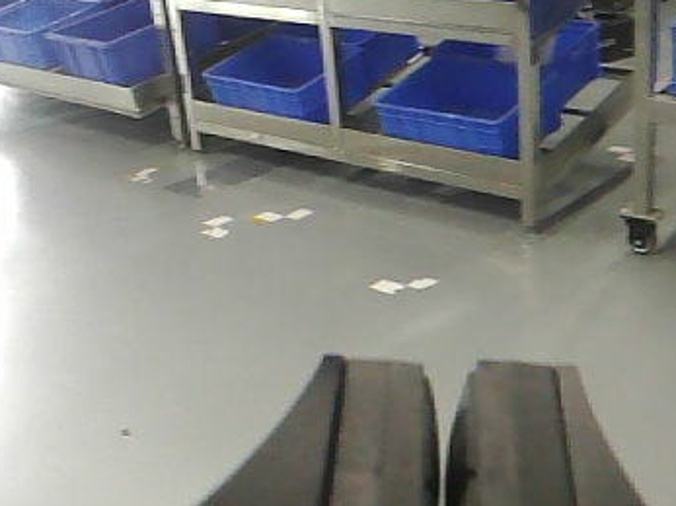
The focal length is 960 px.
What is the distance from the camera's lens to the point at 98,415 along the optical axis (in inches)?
69.48

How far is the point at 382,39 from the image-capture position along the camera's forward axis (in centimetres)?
289.1

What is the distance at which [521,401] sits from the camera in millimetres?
104

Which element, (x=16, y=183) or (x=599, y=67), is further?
(x=16, y=183)

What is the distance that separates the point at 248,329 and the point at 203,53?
1.334 meters

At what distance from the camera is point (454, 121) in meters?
2.330

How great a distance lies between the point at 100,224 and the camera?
2.583 m

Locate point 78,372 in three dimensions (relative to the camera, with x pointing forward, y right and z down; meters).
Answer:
(1.910, -0.492, 0.228)

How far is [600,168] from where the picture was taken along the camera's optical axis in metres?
2.656

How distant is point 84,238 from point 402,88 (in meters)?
0.902

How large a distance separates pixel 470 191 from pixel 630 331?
32.79 inches

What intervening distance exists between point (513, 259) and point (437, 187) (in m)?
0.497

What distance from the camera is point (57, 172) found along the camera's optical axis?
299.8 centimetres

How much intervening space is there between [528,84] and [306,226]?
67.3cm

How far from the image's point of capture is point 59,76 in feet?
10.631

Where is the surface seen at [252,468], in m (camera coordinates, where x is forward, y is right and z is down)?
(0.097, -0.008, 0.021)

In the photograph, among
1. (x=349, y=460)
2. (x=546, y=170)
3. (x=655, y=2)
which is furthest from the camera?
(x=546, y=170)

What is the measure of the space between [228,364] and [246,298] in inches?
10.73

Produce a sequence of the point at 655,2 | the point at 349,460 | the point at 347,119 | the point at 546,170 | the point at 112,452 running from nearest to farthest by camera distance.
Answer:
1. the point at 349,460
2. the point at 112,452
3. the point at 655,2
4. the point at 546,170
5. the point at 347,119

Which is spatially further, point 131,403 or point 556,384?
point 131,403

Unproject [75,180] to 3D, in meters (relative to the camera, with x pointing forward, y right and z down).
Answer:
(2.927, -0.772, -0.218)

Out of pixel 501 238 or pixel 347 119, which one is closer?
pixel 501 238

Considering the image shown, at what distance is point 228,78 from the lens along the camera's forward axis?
282.3 centimetres
